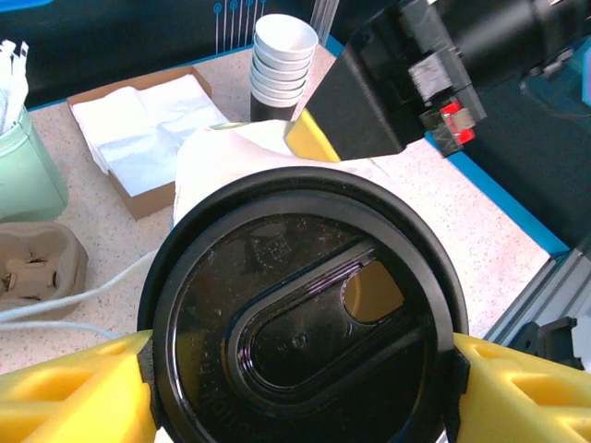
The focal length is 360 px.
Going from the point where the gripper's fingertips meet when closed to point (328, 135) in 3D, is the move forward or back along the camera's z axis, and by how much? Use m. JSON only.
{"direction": "forward", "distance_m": 0.099}

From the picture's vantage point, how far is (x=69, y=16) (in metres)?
0.526

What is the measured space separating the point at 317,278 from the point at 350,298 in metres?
0.011

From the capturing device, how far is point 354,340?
0.092 metres

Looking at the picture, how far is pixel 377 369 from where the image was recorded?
3.44 inches

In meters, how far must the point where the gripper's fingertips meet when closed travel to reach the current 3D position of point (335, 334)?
0.010

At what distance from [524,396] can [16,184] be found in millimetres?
500

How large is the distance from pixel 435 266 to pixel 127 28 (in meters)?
0.681

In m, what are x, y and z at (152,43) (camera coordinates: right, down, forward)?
(-0.258, -0.321, 0.644)

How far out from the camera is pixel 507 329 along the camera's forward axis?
0.547 metres

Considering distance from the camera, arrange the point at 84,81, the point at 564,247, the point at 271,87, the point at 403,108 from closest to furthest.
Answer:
the point at 403,108
the point at 271,87
the point at 84,81
the point at 564,247

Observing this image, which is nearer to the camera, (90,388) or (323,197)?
(90,388)

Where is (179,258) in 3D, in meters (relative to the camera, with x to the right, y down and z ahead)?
(-0.028, 0.009, 0.087)

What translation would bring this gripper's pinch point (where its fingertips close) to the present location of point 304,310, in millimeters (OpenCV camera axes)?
(1, -11, 1)

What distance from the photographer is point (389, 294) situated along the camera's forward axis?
92 millimetres

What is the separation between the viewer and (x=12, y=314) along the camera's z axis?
0.344 m

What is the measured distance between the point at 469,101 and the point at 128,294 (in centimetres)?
44.4

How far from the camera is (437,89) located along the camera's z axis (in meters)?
0.146

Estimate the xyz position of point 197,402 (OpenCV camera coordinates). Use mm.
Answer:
(-24, 44, 87)

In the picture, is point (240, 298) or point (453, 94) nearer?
point (240, 298)

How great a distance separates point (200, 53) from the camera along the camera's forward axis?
2.392 feet

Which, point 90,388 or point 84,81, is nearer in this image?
point 90,388

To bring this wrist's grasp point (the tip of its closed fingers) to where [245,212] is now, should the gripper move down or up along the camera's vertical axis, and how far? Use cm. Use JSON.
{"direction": "up", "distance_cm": 3.6}

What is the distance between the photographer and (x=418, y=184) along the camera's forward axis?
0.667 m

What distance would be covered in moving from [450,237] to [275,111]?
1.191 feet

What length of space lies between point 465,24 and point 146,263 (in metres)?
0.451

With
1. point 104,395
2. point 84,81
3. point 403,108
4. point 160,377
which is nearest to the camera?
point 104,395
